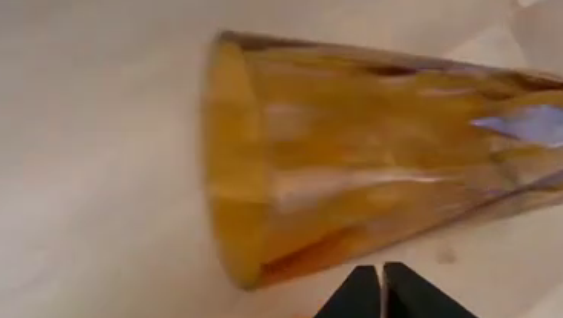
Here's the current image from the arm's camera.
Estimate depth: the spot at (x=473, y=119). Use a full sentence.

The spot at (x=473, y=119) is at a depth of 17.4 cm.

So how far away from us is the spot at (x=102, y=292) in this picture? Use a full sentence.

Seen from the camera, the spot at (x=102, y=292) lies at a depth of 19.8 cm.

What depth would a depth sensor at the camera report for the spot at (x=98, y=9)? Use a full sentence.

From the lens, the spot at (x=98, y=9) is about 21.5 cm away.

Give the depth of the spot at (x=430, y=134) relative to the camera. Use a full sentence.

By my estimate, the spot at (x=430, y=134) is 16.4 cm from the camera.

How far off is the spot at (x=439, y=246) from whoever took this picture? Use a full sentence.

By my estimate, the spot at (x=439, y=246) is 23.8 cm from the camera.

Which lies at a shorter distance from the camera: the spot at (x=503, y=280) or the spot at (x=120, y=289)? Use a full sentence.

Between the spot at (x=503, y=280) and the spot at (x=120, y=289), the one that comes first in depth is the spot at (x=120, y=289).

What distance separates the spot at (x=120, y=289) from the spot at (x=102, y=292)? Use a full sentence.

Taking depth into account, the spot at (x=120, y=289) and the spot at (x=102, y=292) are 0.7 cm apart.

